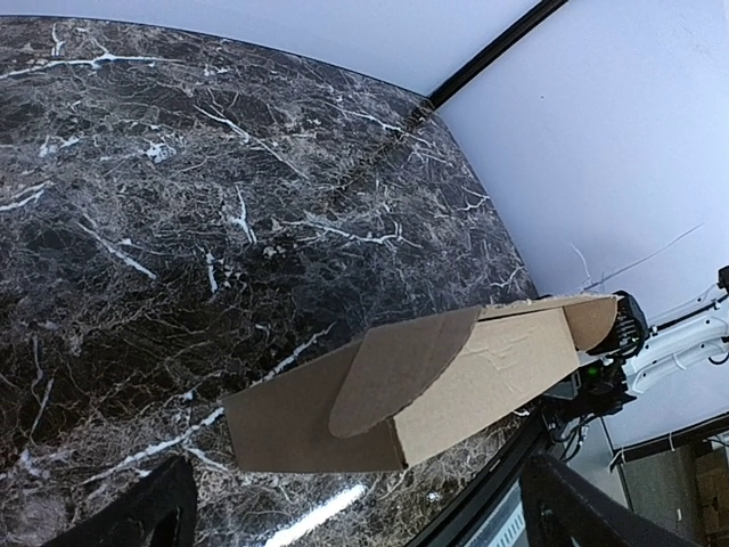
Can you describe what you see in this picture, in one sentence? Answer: A brown cardboard box with its flaps sticking out sits on a dark marble-patterned surface with white veins, with white surfaces behind it and robot equipment and cables on the right.
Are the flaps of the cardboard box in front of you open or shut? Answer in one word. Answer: Open
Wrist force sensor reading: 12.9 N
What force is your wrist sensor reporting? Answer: 12.9 N
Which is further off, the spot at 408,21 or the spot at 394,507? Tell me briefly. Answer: The spot at 408,21, by depth.
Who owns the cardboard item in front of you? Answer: I can't tell from the photo.
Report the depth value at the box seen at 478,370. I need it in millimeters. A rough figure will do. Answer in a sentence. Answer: It's about 204 millimetres away.
